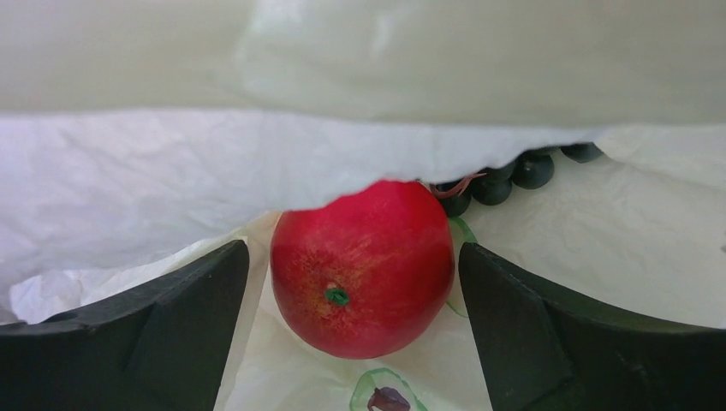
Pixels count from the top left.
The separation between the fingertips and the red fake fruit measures 0.03 m.
